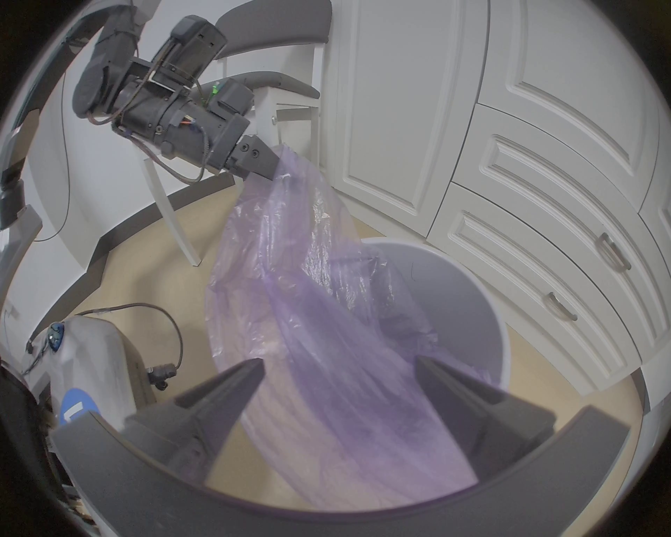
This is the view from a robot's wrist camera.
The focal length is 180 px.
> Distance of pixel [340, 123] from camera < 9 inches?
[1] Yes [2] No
2
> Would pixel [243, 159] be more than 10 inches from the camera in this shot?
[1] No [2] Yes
1
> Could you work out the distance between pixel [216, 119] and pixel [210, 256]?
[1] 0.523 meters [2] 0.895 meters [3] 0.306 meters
1
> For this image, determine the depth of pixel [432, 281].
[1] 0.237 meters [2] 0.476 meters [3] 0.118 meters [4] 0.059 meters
1
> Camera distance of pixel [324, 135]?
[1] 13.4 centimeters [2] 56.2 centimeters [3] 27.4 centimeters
2
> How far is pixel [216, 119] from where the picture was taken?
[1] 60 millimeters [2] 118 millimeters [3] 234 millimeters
2
